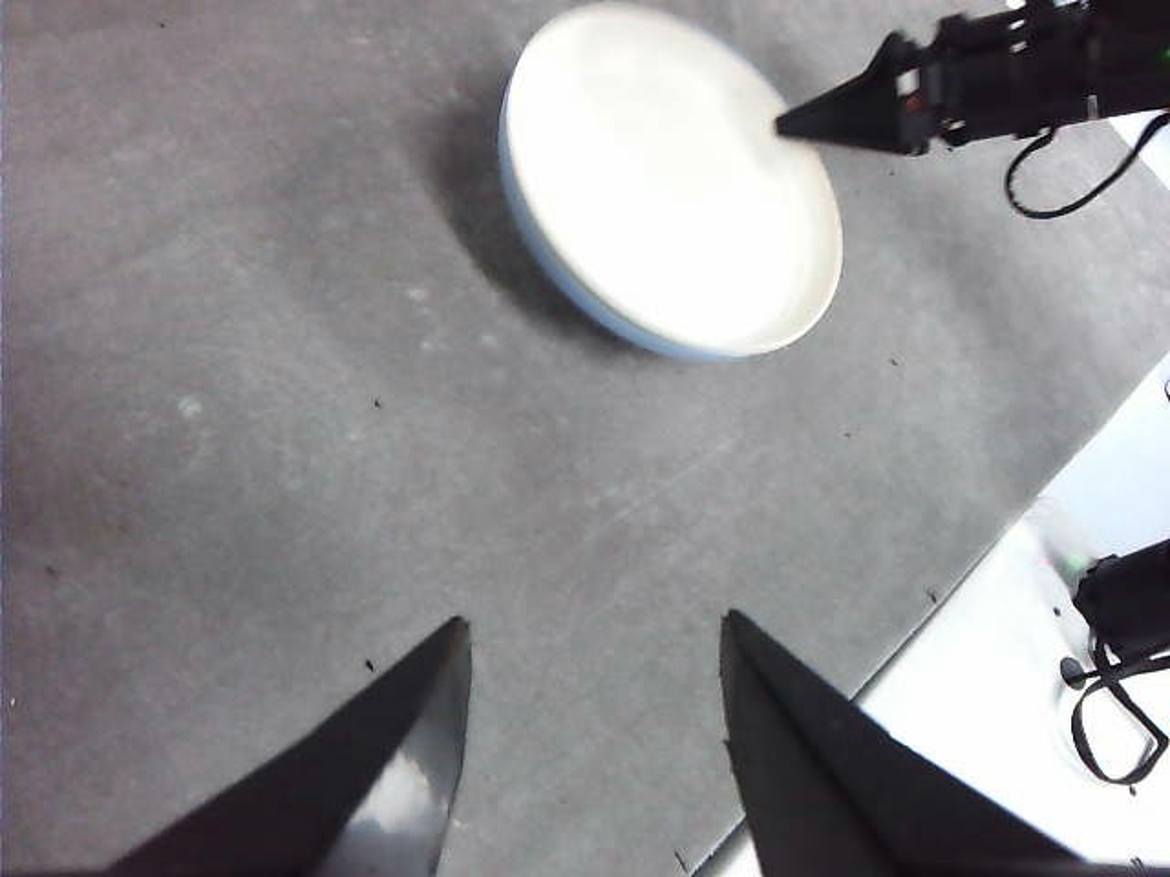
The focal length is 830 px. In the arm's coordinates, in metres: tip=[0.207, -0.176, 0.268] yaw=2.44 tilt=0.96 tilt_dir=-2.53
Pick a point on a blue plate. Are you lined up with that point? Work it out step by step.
Blue plate: pixel (607, 320)
Spot straight below the gripper: (380, 836)
Error right in the image ~ 0.077 m
Error up in the image ~ 0.238 m
Image right, in the arm's axes = (cos(yaw), sin(yaw)) = (cos(2.44), sin(2.44)) = (-0.764, 0.645)
Image up, in the arm's axes = (-sin(yaw), cos(yaw)) = (-0.645, -0.764)
Move = error right * image right + error up * image up = 0.077 * (-0.764, 0.645) + 0.238 * (-0.645, -0.764) = (-0.212, -0.132) m
Target = tip + move = (0.207, -0.176) + (-0.212, -0.132) = (-0.005, -0.308) m
Length of the move = sqrt((-0.212)**2 + (-0.132)**2) = 0.250 m
Lined up (within 0.02 m)? 0.250 >= 0.02, so no
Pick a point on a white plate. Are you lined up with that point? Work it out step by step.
White plate: pixel (670, 176)
Spot straight below the gripper: (380, 836)
Error right in the image ~ 0.111 m
Error up in the image ~ 0.345 m
Image right, in the arm's axes = (cos(yaw), sin(yaw)) = (cos(2.44), sin(2.44)) = (-0.764, 0.645)
Image up, in the arm's axes = (-sin(yaw), cos(yaw)) = (-0.645, -0.764)
Move = error right * image right + error up * image up = 0.111 * (-0.764, 0.645) + 0.345 * (-0.645, -0.764) = (-0.307, -0.192) m
Target = tip + move = (0.207, -0.176) + (-0.307, -0.192) = (-0.100, -0.368) m
Length of the move = sqrt((-0.307)**2 + (-0.192)**2) = 0.362 m
Lined up (within 0.02 m)? 0.362 >= 0.02, so no
